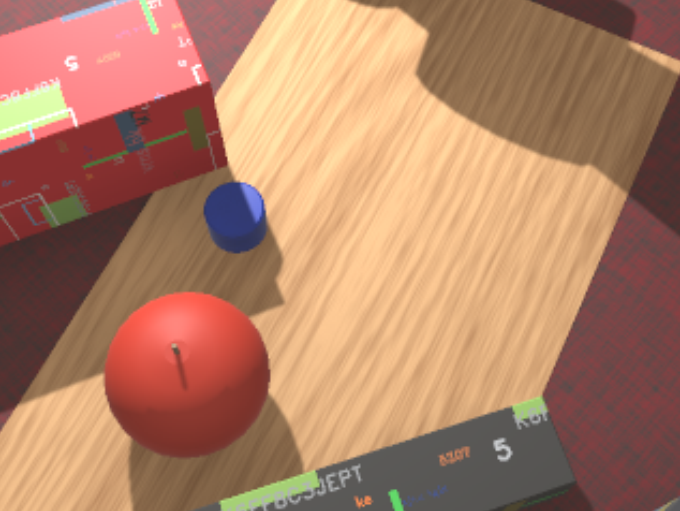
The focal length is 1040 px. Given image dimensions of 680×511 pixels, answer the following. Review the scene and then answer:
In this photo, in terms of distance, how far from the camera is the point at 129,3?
540 millimetres

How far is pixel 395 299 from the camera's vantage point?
0.576 metres

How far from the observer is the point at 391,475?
1.644 ft

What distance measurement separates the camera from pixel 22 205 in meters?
0.558

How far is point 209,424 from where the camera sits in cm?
49.0

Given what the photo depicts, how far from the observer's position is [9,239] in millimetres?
586

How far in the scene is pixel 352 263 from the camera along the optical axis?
585 mm
